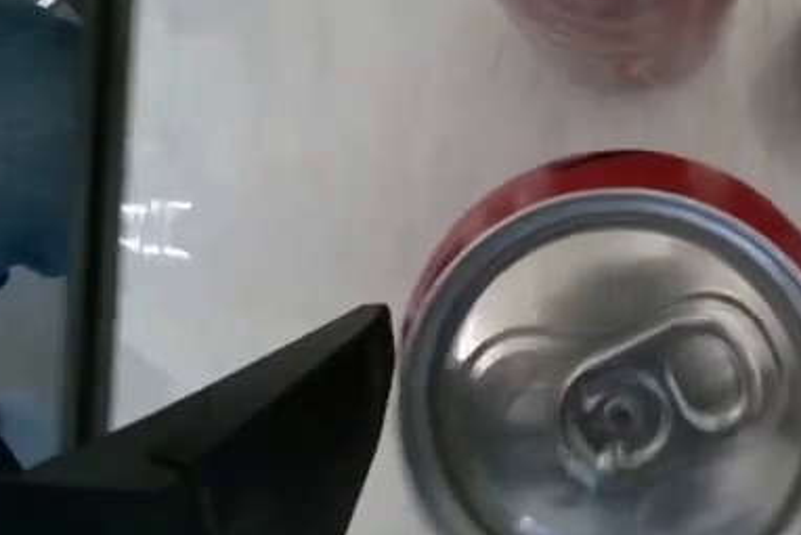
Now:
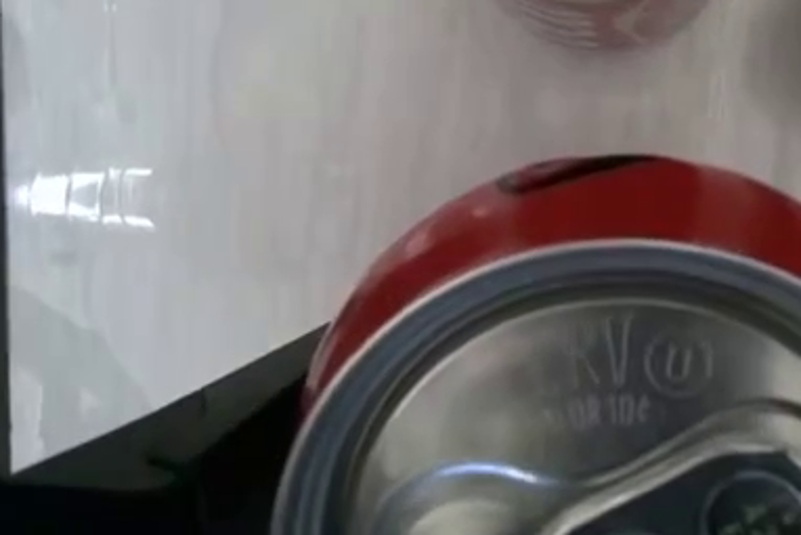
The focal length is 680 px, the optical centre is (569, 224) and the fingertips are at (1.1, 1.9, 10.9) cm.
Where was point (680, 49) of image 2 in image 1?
[688, 91]
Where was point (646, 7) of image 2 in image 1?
[656, 57]
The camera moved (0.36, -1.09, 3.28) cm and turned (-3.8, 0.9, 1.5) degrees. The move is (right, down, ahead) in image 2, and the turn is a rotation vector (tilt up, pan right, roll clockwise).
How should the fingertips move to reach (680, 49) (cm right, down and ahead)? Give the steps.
Same point in image 1: (688, 91)
Lens distortion: small
Without the rotation = (688, 91) rotated by (3.8, -0.9, -1.5) degrees = (675, 41)
Shift in y = 41 - 49 = -8 px, too small to triangulate
Depth by eye ≈ 16.4 cm
Right of the camera = (x - centre x) · depth / focal length = (680 - 569) · 16.4 / 680 = 2.7 cm
Down from the camera = (y - centre y) · depth / focal length = (49 - 224) · 16.4 / 680 = -4.2 cm
From the fingertips = (right, down, depth) - fingertips = (2.7, -4.2, 16.4) - (1.1, 1.9, 10.9) = (1.6, -6.1, 5.5) cm
Between the fingers? no
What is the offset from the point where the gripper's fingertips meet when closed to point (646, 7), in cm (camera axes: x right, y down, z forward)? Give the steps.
Same point in image 1: (656, 57)
Lens distortion: small
Without the rotation = (656, 57) rotated by (3.8, -0.9, -1.5) degrees = (642, 7)
Shift in x = 642 - 646 = -4 px, too small to triangulate
Depth by eye ≈ 11.4 cm
Right of the camera = (x - centre x) · depth / focal length = (646 - 569) · 11.4 / 680 = 1.3 cm
Down from the camera = (y - centre y) · depth / focal length = (7 - 224) · 11.4 / 680 = -3.6 cm
From the fingertips = (right, down, depth) - fingertips = (1.3, -3.6, 11.4) - (1.1, 1.9, 10.9) = (0.2, -5.5, 0.5) cm
Between the fingers? no
